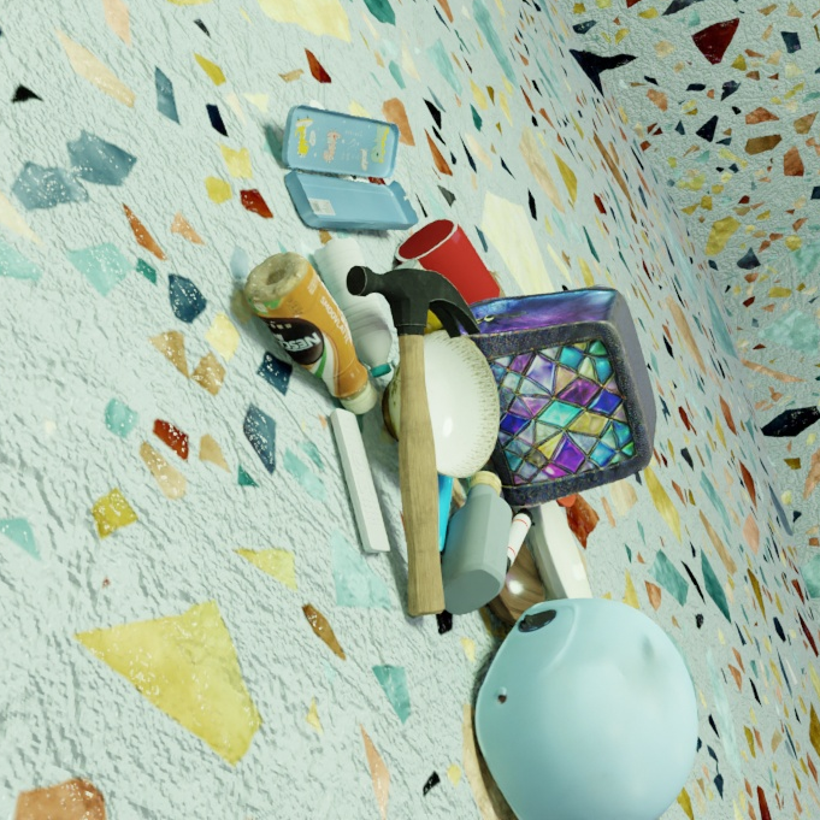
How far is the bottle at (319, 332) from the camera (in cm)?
95.4
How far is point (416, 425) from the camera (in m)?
0.968
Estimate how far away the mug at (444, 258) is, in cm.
128.1
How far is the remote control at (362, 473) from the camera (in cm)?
96.5
